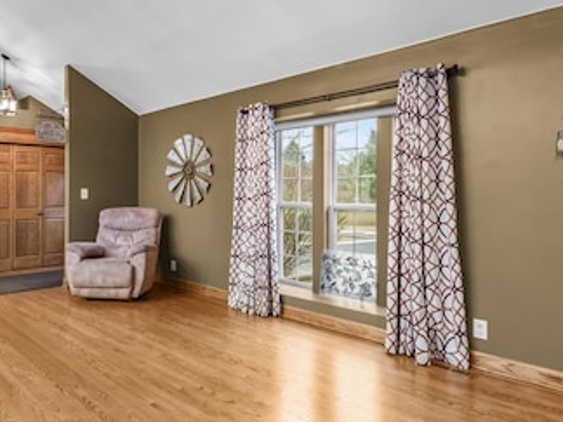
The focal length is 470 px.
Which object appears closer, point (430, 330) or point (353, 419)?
point (353, 419)

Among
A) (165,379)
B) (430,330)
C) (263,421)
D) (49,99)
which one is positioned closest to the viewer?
(263,421)

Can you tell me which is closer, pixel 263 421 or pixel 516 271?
pixel 263 421

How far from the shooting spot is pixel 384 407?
8.93ft

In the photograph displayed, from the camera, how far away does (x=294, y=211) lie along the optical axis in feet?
16.2

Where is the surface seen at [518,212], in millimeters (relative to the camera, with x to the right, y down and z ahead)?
(1451, 4, 3231)

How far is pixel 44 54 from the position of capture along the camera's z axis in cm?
562

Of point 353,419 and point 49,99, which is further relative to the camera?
point 49,99

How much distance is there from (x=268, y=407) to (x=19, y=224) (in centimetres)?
556

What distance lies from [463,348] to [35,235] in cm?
599

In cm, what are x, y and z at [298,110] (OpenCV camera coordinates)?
(12, -93, 437)

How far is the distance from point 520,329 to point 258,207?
231cm

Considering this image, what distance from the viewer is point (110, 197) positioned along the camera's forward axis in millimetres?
5981

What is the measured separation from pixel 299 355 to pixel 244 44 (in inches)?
103

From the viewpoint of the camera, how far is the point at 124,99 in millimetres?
5929

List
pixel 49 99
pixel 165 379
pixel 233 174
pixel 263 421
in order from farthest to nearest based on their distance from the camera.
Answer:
pixel 49 99
pixel 233 174
pixel 165 379
pixel 263 421

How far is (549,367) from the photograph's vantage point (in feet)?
10.3

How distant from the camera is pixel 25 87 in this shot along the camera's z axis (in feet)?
24.4

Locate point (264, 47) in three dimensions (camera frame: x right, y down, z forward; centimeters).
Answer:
(-17, -143, 410)

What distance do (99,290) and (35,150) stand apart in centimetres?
318

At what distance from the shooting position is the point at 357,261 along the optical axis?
466 cm

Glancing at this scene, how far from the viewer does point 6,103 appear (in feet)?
19.9

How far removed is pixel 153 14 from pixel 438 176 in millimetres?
2776
